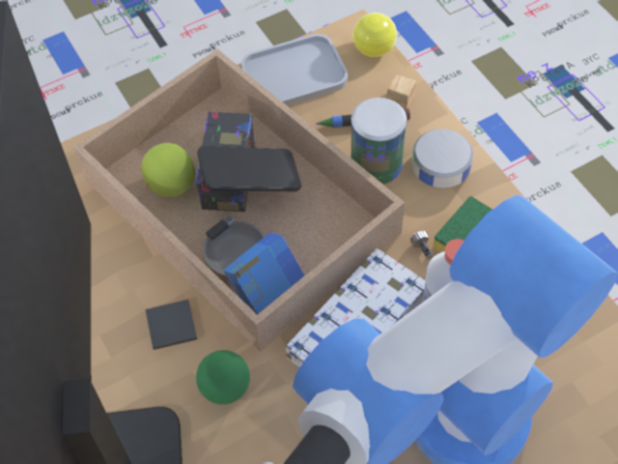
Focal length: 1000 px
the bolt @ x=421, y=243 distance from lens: 1.4 m
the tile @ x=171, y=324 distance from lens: 1.3 m
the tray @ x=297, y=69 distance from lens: 1.5 m
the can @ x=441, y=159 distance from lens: 1.4 m
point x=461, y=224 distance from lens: 1.4 m
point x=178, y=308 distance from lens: 1.3 m
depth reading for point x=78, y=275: 1.1 m
